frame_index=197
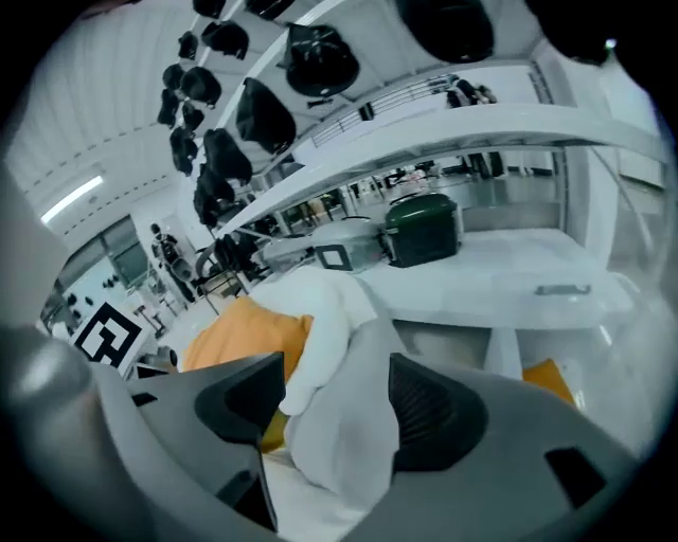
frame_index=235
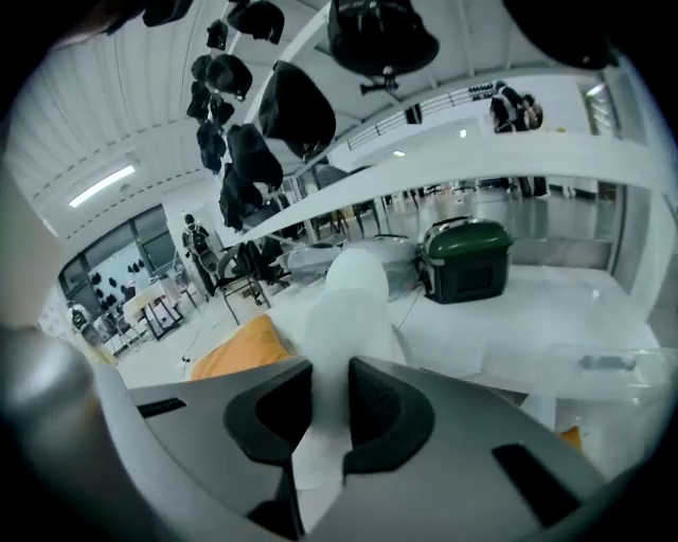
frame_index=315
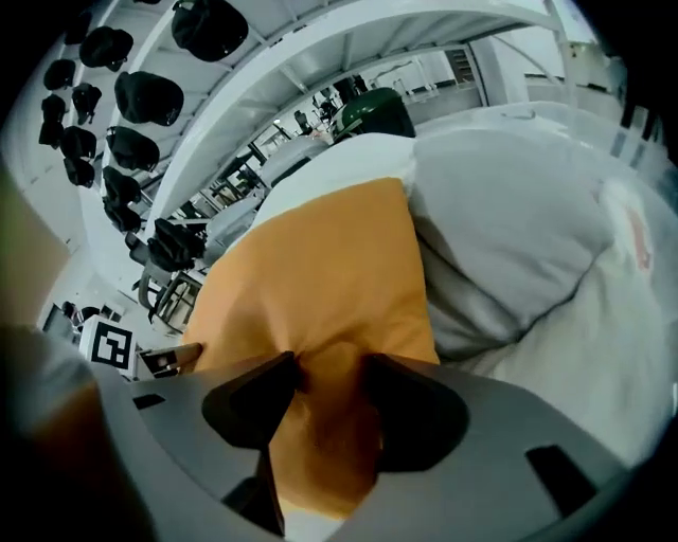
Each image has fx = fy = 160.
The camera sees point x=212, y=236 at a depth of 0.825 metres.
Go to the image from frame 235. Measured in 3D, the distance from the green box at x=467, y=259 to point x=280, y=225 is 0.636 metres.
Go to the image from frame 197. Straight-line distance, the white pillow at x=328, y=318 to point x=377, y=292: 0.323 metres.
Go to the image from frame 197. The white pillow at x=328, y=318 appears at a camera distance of 0.310 metres.
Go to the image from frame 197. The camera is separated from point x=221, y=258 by 0.918 metres.
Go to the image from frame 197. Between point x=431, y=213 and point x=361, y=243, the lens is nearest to point x=431, y=213.
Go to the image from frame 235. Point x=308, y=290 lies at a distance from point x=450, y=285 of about 0.833 metres.
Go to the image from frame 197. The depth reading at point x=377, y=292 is 0.581 metres.
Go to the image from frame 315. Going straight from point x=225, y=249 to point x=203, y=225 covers 0.262 metres.
